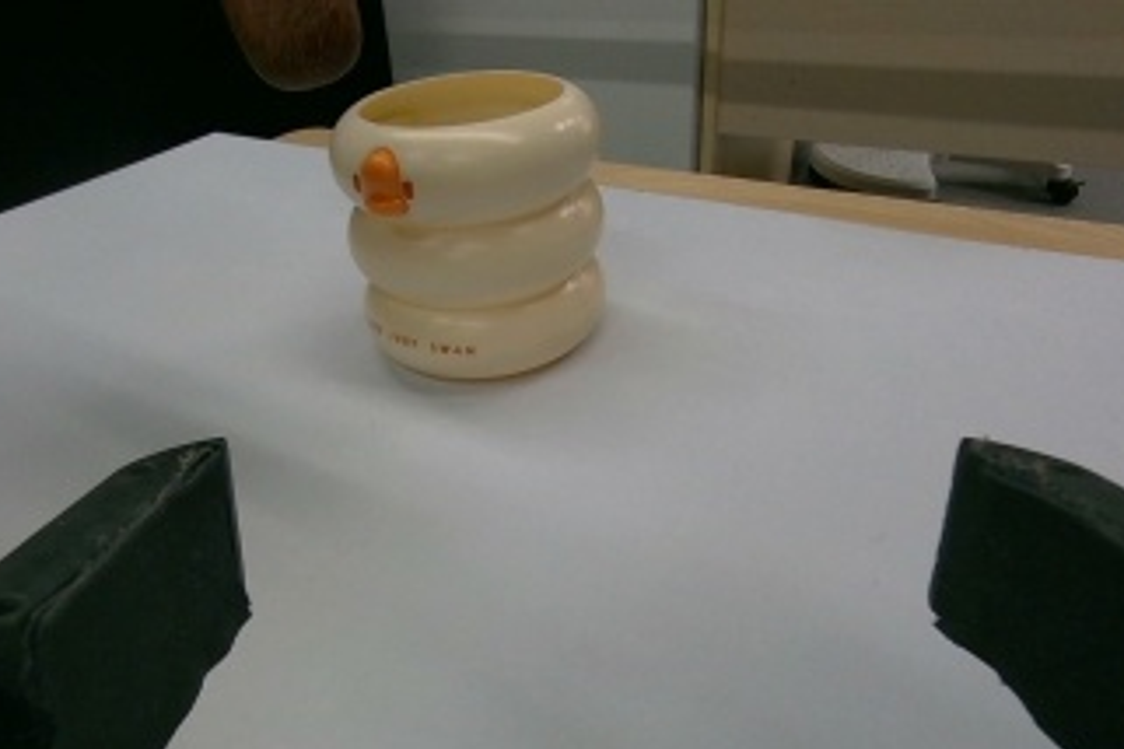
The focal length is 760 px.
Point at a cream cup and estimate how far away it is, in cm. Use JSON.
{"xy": [463, 148], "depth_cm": 25.0}
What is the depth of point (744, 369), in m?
0.30
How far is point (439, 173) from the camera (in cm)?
25.1
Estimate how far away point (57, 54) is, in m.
0.98
